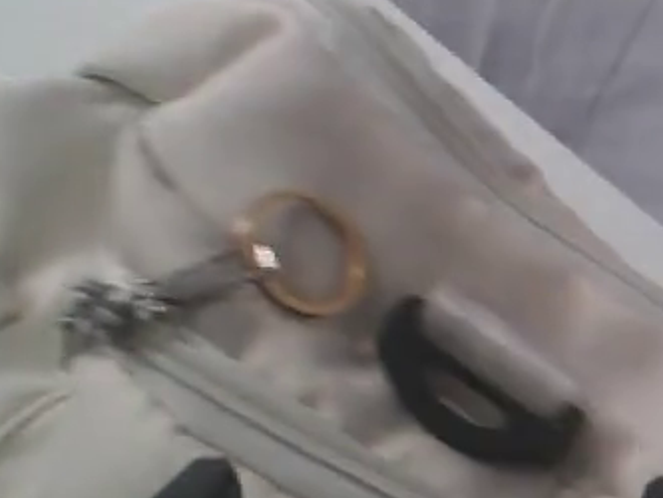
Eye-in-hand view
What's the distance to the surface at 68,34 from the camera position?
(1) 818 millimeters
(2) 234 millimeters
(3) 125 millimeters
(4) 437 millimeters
(4) 437 millimeters

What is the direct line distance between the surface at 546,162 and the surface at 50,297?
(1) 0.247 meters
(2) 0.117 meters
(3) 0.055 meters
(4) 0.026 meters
(1) 0.247 meters

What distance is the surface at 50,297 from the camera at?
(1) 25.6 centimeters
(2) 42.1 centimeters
(1) 25.6 centimeters

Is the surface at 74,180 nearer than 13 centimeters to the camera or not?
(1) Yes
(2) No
(2) No

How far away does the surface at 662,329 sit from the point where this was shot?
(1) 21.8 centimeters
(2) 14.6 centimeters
(1) 21.8 centimeters

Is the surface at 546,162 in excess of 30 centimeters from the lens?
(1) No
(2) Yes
(2) Yes

